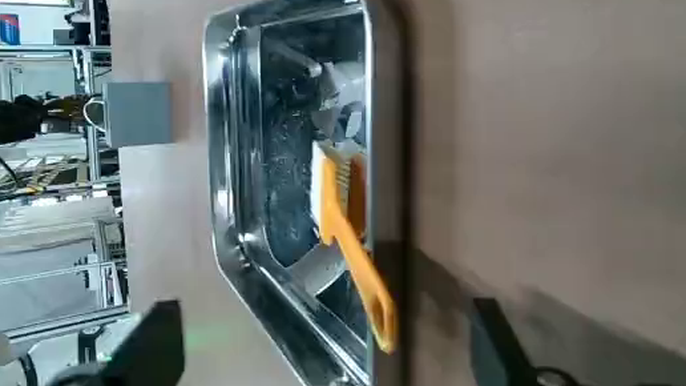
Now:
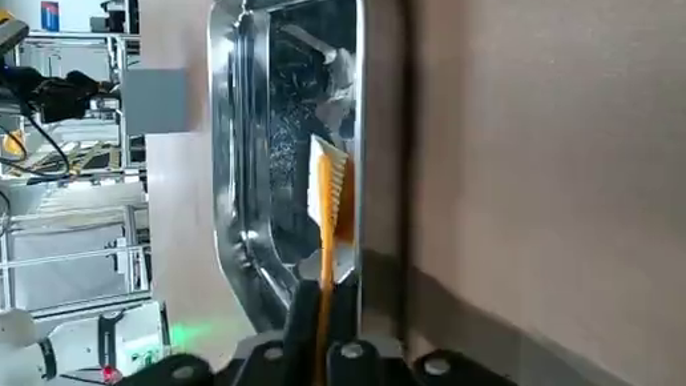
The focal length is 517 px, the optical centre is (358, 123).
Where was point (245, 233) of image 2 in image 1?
[242, 236]
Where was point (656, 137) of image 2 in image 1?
[612, 132]
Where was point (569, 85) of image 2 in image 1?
[545, 94]
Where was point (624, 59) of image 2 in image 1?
[587, 73]
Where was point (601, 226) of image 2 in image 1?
[574, 203]
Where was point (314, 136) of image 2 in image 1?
[315, 142]
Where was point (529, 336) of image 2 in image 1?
[519, 297]
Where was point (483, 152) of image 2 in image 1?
[475, 149]
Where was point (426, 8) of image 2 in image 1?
[421, 29]
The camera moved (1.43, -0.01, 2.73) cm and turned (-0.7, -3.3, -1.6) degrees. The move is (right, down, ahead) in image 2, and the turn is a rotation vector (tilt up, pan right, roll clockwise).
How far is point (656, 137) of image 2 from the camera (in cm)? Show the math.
Match in image 1: (612, 132)
Lens distortion: small
Without the rotation = (612, 132) rotated by (0.7, 3.3, 1.6) degrees = (650, 134)
Disparity in x = 650 - 656 = -6 px, too small to triangulate
Estimated depth ≈ 9.6 cm
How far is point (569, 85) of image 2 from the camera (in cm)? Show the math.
Match in image 1: (545, 94)
Lens distortion: small
Without the rotation = (545, 94) rotated by (0.7, 3.3, 1.6) degrees = (580, 93)
Disparity in x = 580 - 569 = 11 px
Pixels from centre = 580 - 358 = 222 px
Depth = (focal length · move right - pixels from centre · move ahead) / disparity = (517 · 1.43 - 222 · 2.73) / 11 = (739.31 - 606.06) / 11 = 133.25 / 11 = 12.1 cm
